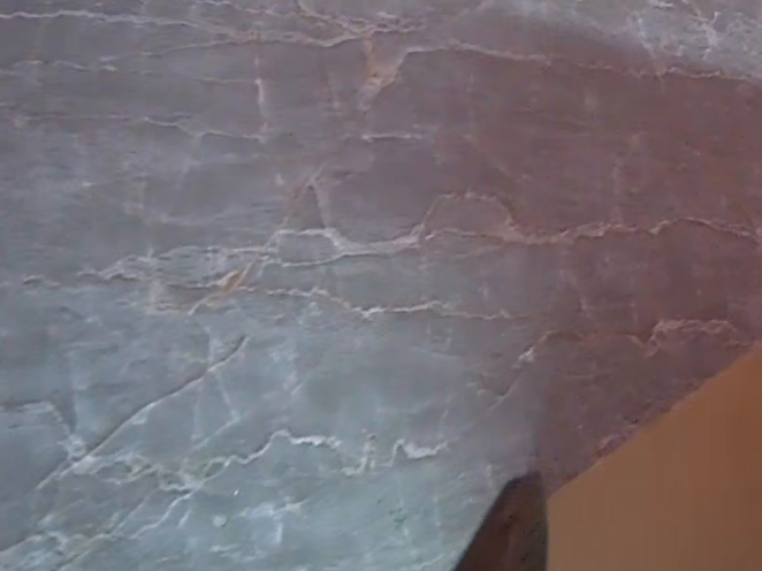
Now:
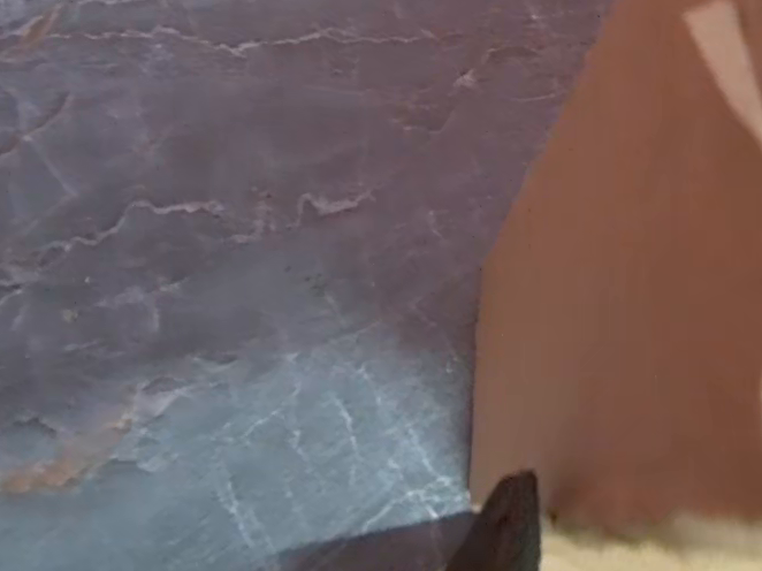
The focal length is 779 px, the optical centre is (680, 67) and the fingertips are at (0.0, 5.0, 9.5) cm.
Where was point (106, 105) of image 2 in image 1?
[270, 348]
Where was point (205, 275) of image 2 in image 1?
[319, 499]
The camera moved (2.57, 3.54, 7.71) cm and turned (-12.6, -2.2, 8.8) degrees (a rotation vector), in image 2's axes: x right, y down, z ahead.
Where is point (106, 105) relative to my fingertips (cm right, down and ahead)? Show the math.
Match in image 1: (270, 348)
Lens distortion: small
Without the rotation = (270, 348) rotated by (12.6, 2.2, -8.8) degrees = (361, 215)
Disparity in x = 361 − 106 = 255 px
Pixels from centre = 361 − 680 = -319 px
Depth = (focal length × move right − pixels from centre × move ahead) / disparity = (779 × 2.57 − (-319) × 7.71) / 255 = (2002.03 − (-2459.49)) / 255 = 4461.52 / 255 = 17.5 cm
Right of the camera = (x − centre x) × depth / focal length = (106 − 680) × 17.5 / 779 = -12.9 cm
Down from the camera = (y − centre y) × depth / focal length = (105 − 67) × 17.5 / 779 = 0.9 cm
Offset = (right, down, depth) − fingertips = (-12.9, 0.9, 17.5) − (0.0, 5.0, 9.5) = (-12.9, -4.1, 8.0) cm
Is that point where the fingertips would close? no
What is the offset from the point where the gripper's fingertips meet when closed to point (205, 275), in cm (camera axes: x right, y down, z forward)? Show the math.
Match in image 1: (319, 499)
Lens distortion: small
Without the rotation = (319, 499) rotated by (12.6, 2.2, -8.8) degrees = (436, 333)
Disparity in x = 436 − 205 = 231 px
Pixels from centre = 436 − 680 = -244 px
Depth = (focal length × move right − pixels from centre × move ahead) / disparity = (779 × 2.57 − (-244) × 7.71) / 231 = (2002.03 − (-1881.24)) / 231 = 3883.27 / 231 = 16.8 cm
Right of the camera ≈ -10.3 cm
Down from the camera ≈ 4.2 cm
Offset = (right, down, depth) − fingertips = (-10.3, 4.2, 16.8) − (0.0, 5.0, 9.5) = (-10.3, -0.8, 7.3) cm
Is that point where the fingertips would close? no
